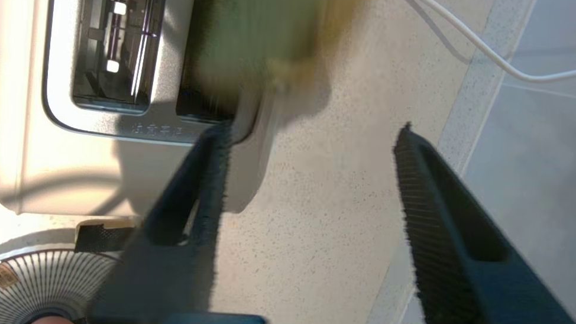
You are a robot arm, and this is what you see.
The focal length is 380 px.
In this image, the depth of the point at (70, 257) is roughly 32.0 centimeters.
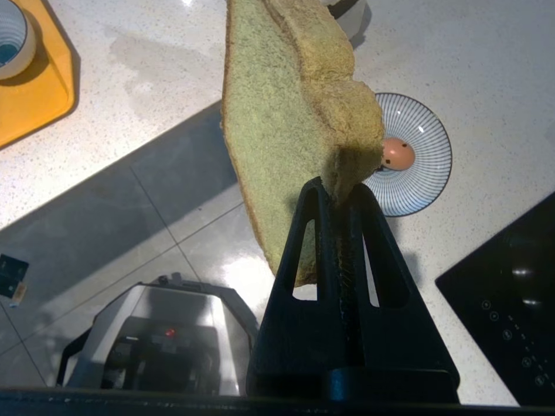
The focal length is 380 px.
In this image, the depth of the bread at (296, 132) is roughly 13.2 centimeters.
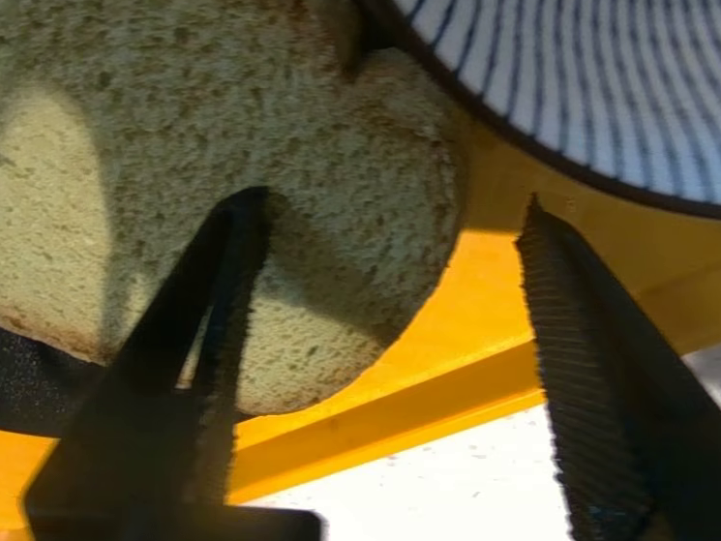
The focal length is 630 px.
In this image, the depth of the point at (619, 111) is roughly 8.2 centimeters.
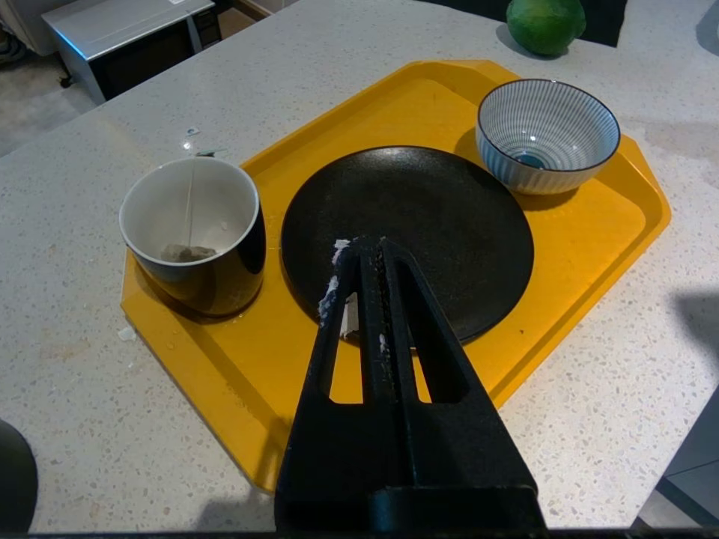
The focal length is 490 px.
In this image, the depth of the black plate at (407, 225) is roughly 41.9 centimeters.
